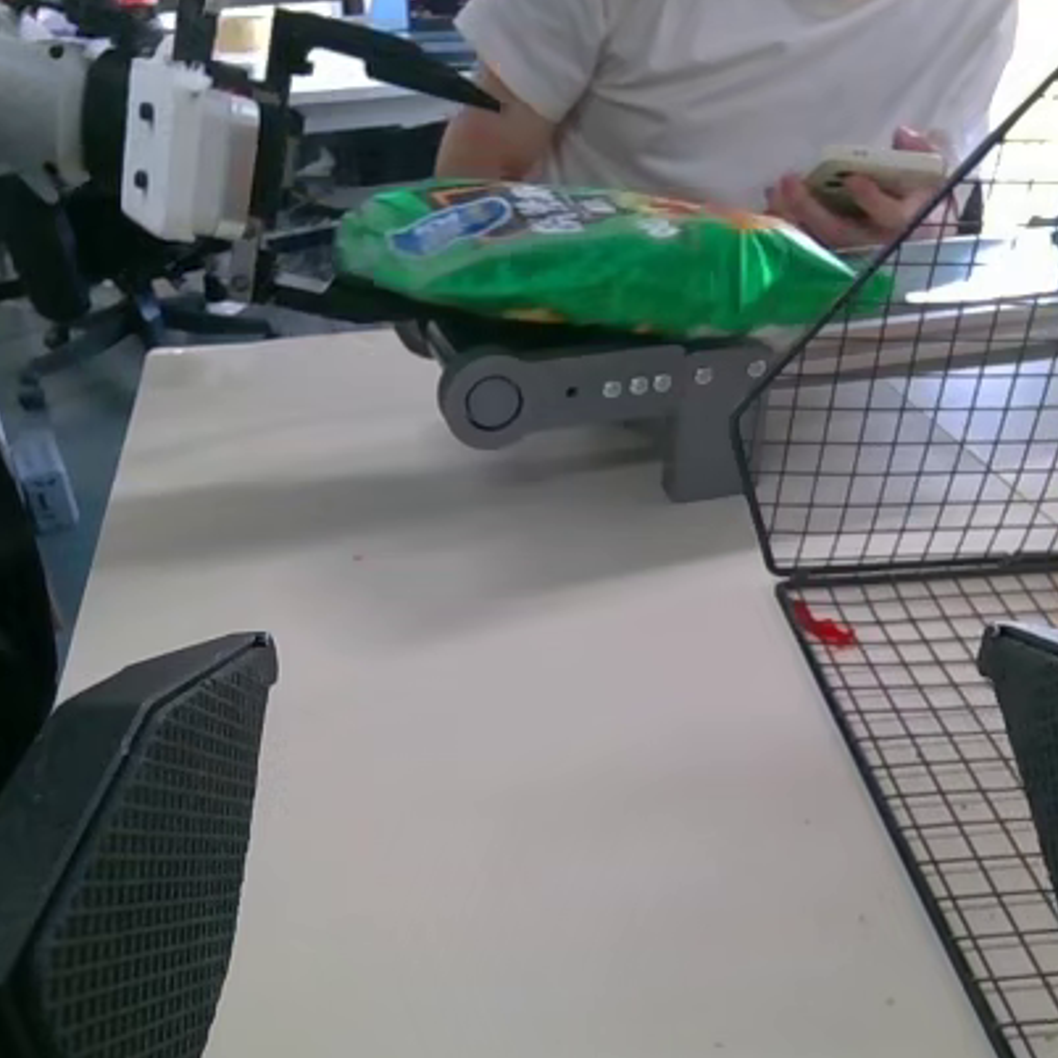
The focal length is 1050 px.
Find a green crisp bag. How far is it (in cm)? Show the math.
Position in the image: (503, 251)
Edge pixels: (342, 230), (846, 286)
Apparent span = √((846 - 342)² + (286 - 230)²) = 507 px
Real span ≈ 21.1 cm
Distance = focal length × real span / apparent span = 1050 × 21.1 / 507 = 43.7 cm
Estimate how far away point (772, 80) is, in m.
0.872
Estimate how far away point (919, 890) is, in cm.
27.4
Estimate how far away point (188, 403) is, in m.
0.575
